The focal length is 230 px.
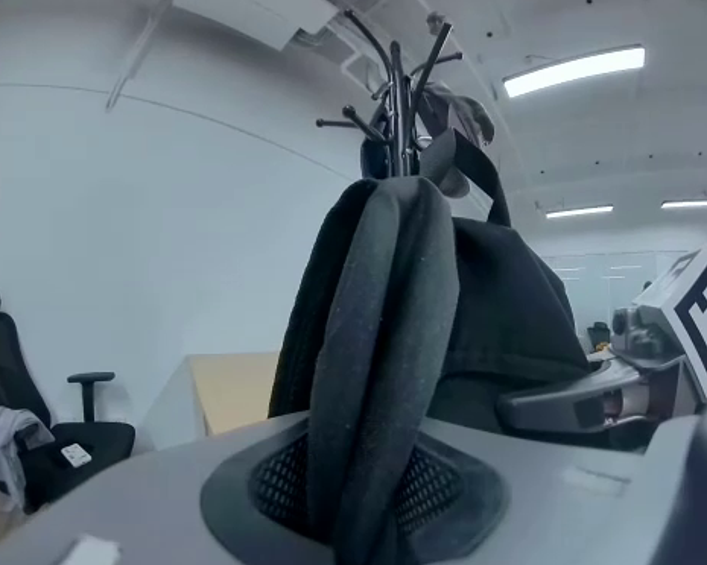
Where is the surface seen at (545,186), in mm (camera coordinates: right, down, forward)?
(3526, -1832, 3390)

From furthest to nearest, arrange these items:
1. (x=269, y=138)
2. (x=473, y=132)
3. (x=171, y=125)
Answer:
(x=269, y=138)
(x=171, y=125)
(x=473, y=132)

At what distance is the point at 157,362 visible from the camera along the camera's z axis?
2.884 ft

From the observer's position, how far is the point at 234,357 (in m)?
1.089

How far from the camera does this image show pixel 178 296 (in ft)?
3.227

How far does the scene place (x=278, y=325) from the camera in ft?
4.499

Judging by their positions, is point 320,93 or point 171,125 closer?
point 171,125

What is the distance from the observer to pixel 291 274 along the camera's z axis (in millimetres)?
1448

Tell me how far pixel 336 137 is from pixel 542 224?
475.8 centimetres

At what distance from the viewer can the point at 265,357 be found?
1168mm

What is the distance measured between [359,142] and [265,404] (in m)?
2.159

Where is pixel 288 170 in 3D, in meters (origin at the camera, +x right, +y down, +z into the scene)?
(-0.438, -0.767, 1.451)

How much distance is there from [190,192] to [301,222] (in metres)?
0.714

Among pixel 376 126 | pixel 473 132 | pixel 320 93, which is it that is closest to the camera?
pixel 473 132

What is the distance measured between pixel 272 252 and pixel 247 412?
3.285 ft

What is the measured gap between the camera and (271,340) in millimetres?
1329

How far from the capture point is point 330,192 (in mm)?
1700

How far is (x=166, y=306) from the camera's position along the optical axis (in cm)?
93.9

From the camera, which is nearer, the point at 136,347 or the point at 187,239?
the point at 136,347

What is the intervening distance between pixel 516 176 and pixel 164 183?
4.720 metres

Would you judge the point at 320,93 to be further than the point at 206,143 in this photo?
Yes

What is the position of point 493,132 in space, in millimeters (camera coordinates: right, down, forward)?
(263, -285, 356)

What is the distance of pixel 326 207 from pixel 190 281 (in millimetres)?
1054
